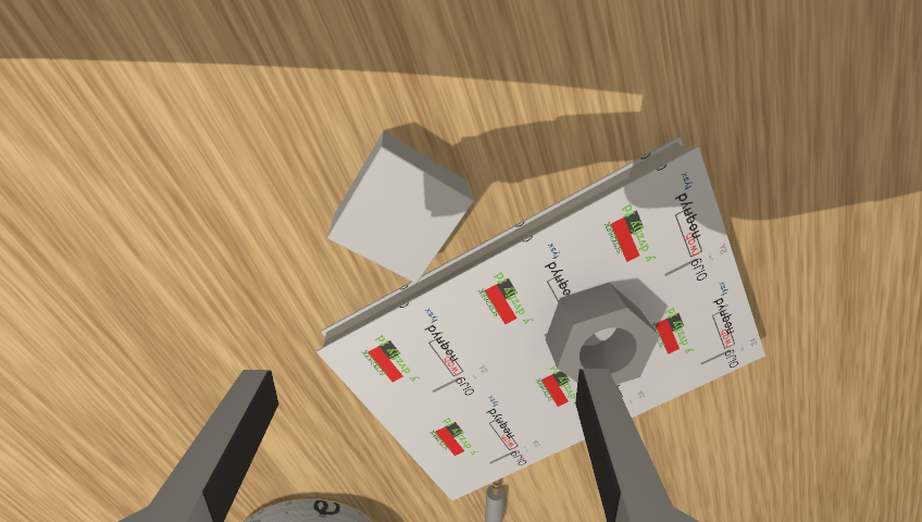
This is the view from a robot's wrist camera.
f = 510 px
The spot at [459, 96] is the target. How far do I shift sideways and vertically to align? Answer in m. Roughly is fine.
right 0.01 metres / up 0.04 metres
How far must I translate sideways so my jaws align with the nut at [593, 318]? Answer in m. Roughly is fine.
right 0.06 metres
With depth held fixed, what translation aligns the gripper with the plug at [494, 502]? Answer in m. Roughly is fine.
right 0.03 metres / down 0.18 metres
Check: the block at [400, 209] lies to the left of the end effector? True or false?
true
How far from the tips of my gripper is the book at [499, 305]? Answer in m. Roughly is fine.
0.11 metres
